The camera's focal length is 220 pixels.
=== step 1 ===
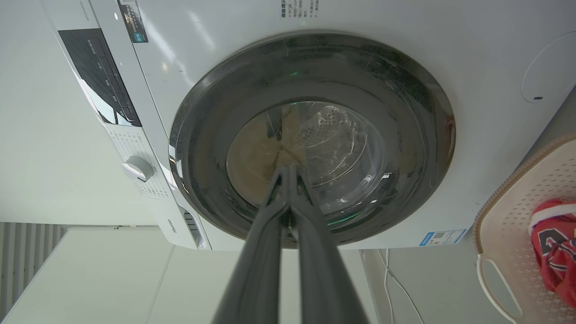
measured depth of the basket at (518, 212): 0.40 m
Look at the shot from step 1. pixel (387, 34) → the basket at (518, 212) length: 0.42 m
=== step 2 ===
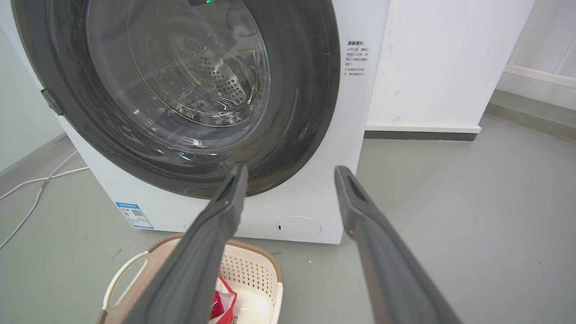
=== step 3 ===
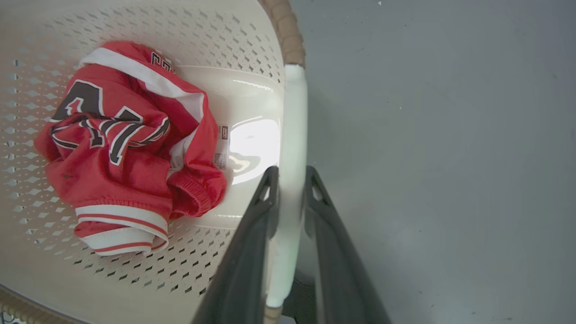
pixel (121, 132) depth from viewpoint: 0.18 m
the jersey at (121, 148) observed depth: 0.18 m
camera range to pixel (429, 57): 0.25 m
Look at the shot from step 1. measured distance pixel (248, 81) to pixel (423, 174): 0.35 m
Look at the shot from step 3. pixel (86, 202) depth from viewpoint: 0.18 m
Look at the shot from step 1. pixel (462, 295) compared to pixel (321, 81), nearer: Pixel (321, 81)
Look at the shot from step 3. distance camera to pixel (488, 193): 0.25 m
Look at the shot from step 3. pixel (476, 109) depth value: 0.24 m
